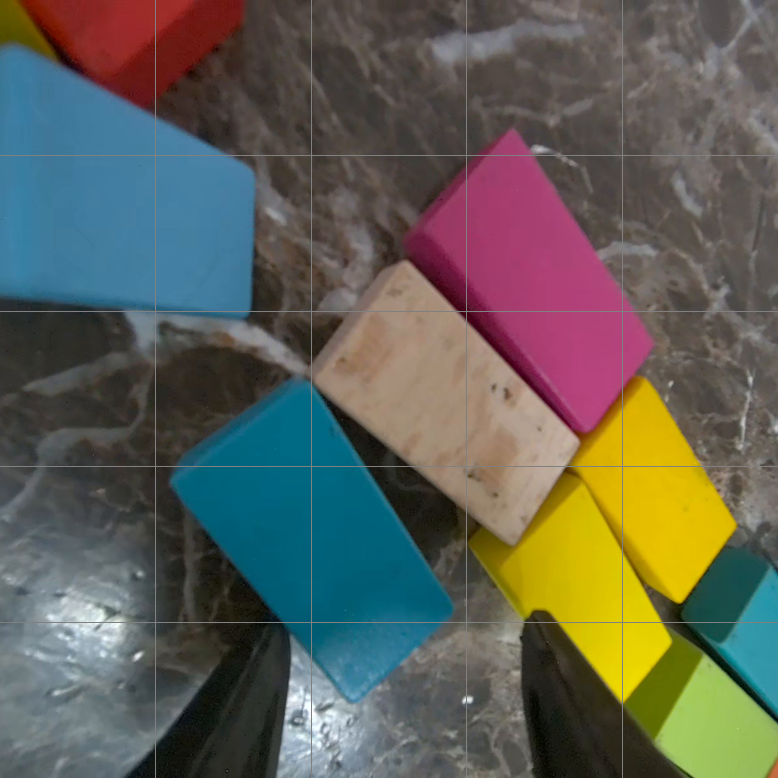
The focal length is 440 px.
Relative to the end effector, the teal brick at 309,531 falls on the left.
